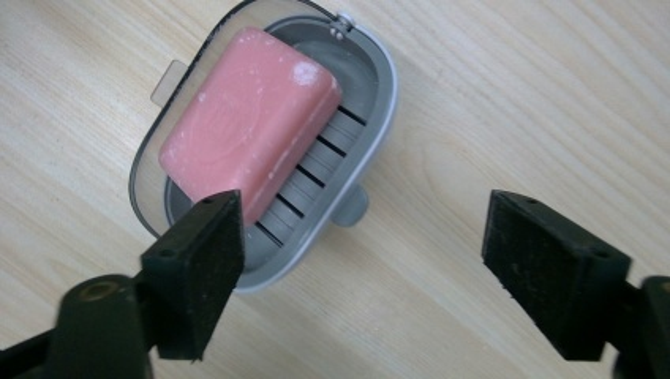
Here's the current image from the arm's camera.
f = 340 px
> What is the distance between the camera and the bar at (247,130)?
15.5 cm
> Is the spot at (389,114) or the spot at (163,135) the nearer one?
the spot at (389,114)
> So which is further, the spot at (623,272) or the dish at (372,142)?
the dish at (372,142)
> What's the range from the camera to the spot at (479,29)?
19.2 cm
